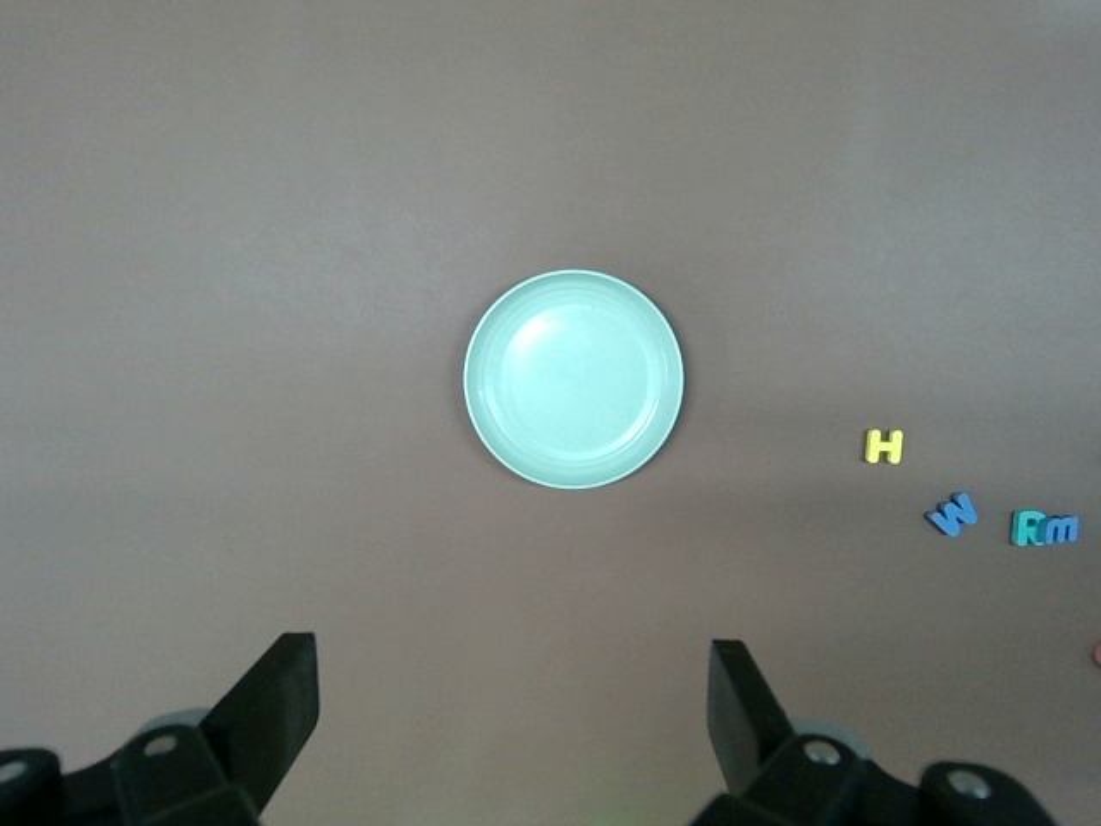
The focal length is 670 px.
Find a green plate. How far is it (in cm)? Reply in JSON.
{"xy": [575, 377], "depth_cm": 62.4}
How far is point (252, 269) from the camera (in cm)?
62.9
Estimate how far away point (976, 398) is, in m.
0.618
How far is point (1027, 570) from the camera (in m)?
0.638
